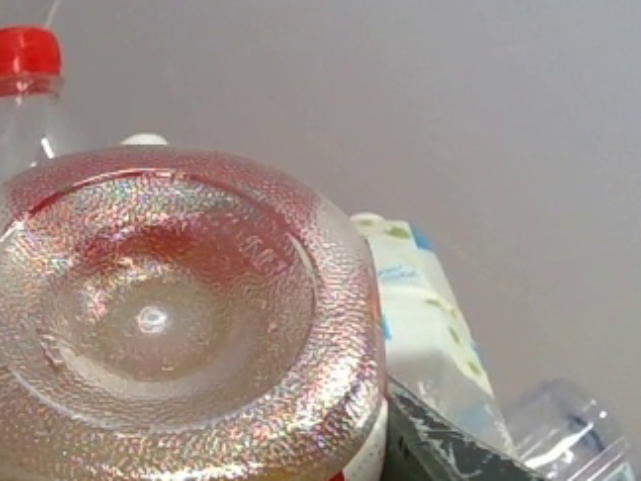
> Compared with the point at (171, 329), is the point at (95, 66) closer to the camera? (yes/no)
no
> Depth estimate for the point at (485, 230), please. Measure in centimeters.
about 54.3 cm
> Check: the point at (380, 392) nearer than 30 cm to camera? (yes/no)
yes
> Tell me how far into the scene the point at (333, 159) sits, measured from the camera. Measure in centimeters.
about 55.4 cm
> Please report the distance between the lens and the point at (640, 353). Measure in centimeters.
about 54.8 cm
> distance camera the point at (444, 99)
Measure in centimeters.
about 51.1 cm
